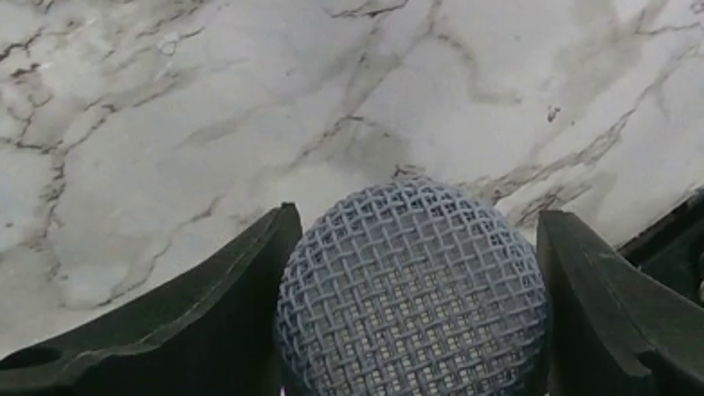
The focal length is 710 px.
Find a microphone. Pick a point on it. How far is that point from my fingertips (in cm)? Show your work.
Where the fingertips would meet: at (426, 227), depth ≈ 14.9 cm
Microphone: at (413, 317), depth ≈ 11.3 cm
Ahead = object depth - fingertip depth = 11.3 - 14.9 = -3.6 cm
Right of the fingertips ≈ -0.1 cm
Down from the fingertips ≈ 1.0 cm
Total distance = sqrt(ahead^2 + right^2 + down^2) = sqrt((-3.6)^2 + (-0.1)^2 + 1.0^2) = 3.7 cm
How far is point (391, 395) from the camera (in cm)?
10.9
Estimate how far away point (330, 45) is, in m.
0.231
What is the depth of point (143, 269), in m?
0.235
